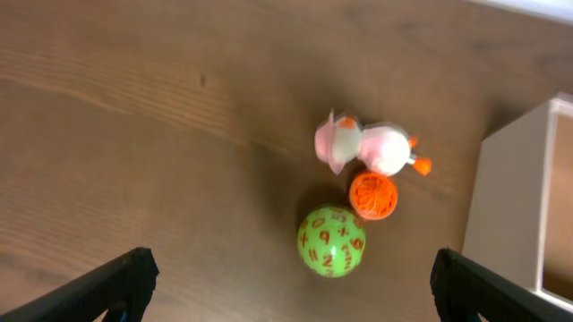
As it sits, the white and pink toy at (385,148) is 5 cm tall.
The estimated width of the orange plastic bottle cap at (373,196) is 5 cm.
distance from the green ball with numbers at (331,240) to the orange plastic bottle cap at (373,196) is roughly 9 cm
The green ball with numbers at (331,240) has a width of 6 cm.
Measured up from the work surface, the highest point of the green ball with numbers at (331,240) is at 7 cm.
